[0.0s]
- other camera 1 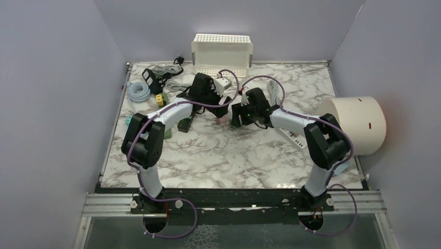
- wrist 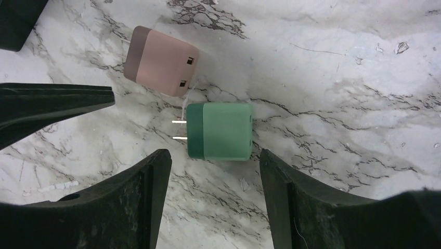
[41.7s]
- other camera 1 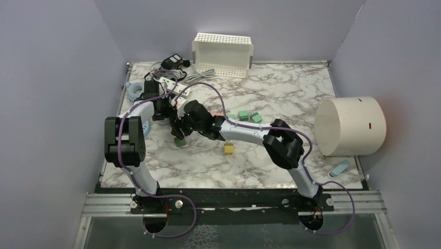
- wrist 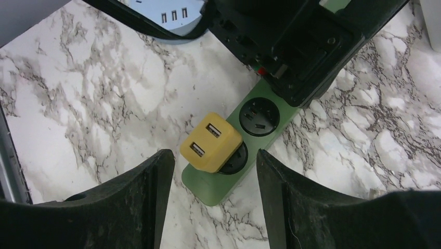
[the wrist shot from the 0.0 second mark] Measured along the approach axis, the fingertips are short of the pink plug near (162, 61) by 0.06 m.
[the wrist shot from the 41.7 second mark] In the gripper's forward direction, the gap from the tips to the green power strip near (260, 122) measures 0.05 m.
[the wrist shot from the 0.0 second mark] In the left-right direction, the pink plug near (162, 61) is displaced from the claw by 0.04 m to the left.
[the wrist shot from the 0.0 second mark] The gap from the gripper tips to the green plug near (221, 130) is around 0.02 m.
